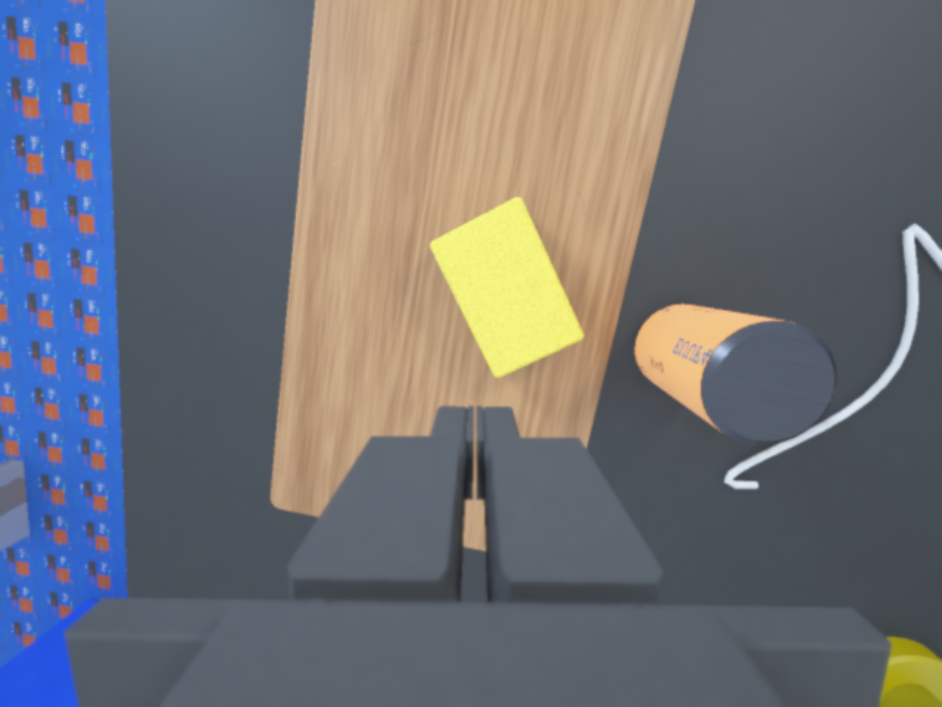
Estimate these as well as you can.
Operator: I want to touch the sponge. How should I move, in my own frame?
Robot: 2.2 centimetres right; 4.0 centimetres up; 17.3 centimetres forward
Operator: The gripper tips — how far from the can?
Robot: 15.6 centimetres
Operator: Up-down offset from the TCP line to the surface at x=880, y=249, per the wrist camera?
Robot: 6.7 centimetres up
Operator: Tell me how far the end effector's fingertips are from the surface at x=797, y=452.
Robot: 33.6 centimetres
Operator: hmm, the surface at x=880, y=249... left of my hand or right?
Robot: right
